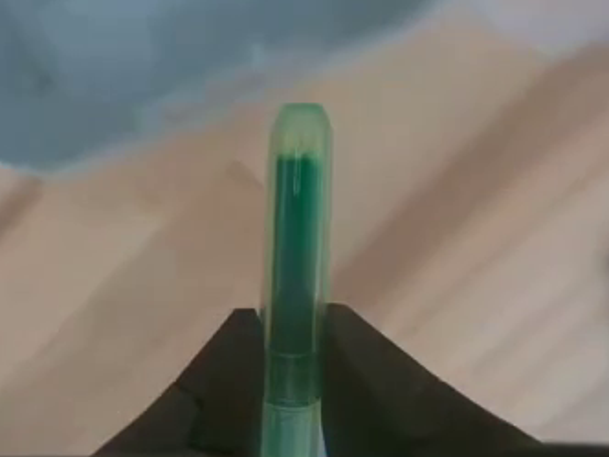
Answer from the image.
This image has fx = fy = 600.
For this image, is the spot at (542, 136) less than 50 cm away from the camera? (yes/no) Yes.
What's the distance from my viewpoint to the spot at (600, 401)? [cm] Approximately 31.5 cm.
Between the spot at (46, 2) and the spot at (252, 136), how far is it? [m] Approximately 0.091 m.
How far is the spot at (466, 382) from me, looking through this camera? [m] Approximately 0.297 m.
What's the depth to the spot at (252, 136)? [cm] Approximately 23.9 cm.
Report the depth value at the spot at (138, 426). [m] Approximately 0.061 m.
